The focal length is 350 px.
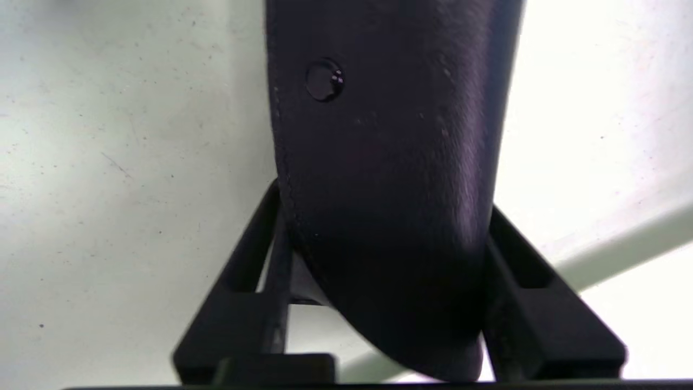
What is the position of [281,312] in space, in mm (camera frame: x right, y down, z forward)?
(-15, 27, 83)

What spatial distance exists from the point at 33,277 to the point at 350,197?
0.137 metres

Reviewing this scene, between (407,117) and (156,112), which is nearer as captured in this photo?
(407,117)

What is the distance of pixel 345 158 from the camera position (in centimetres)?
8.9

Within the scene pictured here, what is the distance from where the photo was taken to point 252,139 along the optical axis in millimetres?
125

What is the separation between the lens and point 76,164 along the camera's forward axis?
126 mm

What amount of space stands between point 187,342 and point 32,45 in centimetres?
11.5

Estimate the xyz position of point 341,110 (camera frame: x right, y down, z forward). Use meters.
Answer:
(-0.001, -0.021, 0.085)

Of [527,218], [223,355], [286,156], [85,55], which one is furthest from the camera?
[527,218]

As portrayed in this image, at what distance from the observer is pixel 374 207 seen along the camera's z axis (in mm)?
91

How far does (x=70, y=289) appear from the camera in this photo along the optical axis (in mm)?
139

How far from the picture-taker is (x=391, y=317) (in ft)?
0.330

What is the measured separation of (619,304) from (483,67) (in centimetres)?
13.7

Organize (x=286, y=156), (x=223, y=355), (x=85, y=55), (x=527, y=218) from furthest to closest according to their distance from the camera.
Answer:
(x=527, y=218)
(x=85, y=55)
(x=286, y=156)
(x=223, y=355)

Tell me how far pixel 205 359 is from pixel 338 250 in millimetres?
42

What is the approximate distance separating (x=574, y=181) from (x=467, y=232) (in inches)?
2.82

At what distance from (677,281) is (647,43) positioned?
101mm

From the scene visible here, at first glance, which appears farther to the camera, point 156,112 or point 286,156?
point 156,112

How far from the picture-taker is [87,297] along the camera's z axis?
140 mm

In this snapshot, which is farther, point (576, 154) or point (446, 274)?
point (576, 154)

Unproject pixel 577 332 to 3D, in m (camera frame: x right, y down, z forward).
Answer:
(0.051, 0.030, 0.075)

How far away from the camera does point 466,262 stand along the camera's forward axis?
93mm

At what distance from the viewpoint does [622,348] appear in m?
0.072
